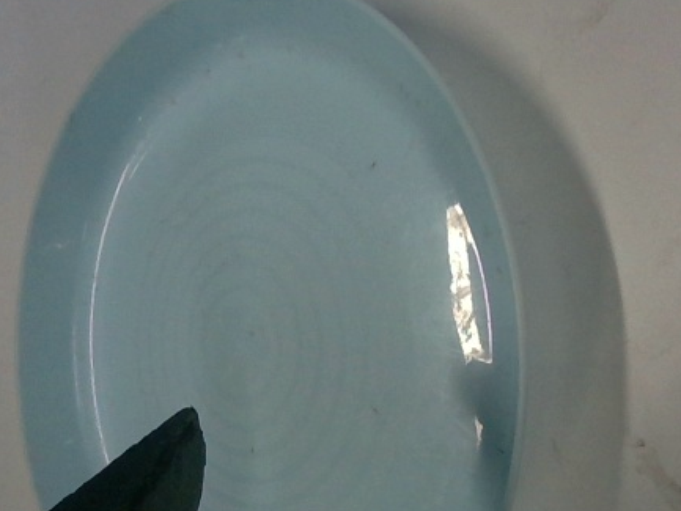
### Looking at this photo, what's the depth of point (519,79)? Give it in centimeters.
Approximately 12.9cm.

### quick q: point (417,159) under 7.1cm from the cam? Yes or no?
No.

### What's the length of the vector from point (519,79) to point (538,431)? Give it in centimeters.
Approximately 7.2cm.

